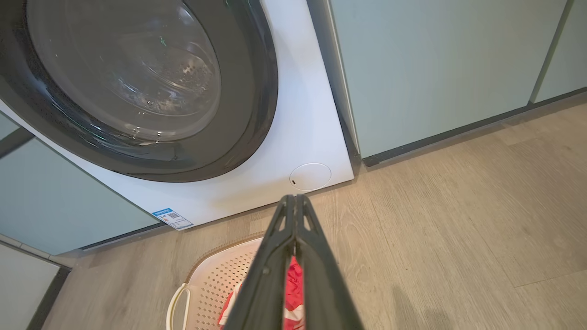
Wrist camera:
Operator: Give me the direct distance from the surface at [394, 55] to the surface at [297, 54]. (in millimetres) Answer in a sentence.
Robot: A string stretched from the surface at [394, 55] to the surface at [297, 54] would measure 185 mm.
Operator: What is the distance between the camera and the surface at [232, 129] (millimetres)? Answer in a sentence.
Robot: Measured from the camera, the surface at [232, 129] is 449 mm away.
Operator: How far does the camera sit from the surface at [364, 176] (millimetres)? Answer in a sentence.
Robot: The image puts the surface at [364, 176] at a depth of 660 mm.
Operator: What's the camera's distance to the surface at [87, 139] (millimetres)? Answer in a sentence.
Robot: Looking through the camera, the surface at [87, 139] is about 454 mm away.
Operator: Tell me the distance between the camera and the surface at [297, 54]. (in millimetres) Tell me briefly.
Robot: The surface at [297, 54] sits 388 mm from the camera.
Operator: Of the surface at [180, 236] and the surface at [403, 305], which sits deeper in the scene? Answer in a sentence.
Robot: From the camera's viewpoint, the farther of the surface at [180, 236] and the surface at [403, 305] is the surface at [180, 236].
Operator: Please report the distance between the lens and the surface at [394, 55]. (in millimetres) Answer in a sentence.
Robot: The surface at [394, 55] lies at roughly 417 mm from the camera.
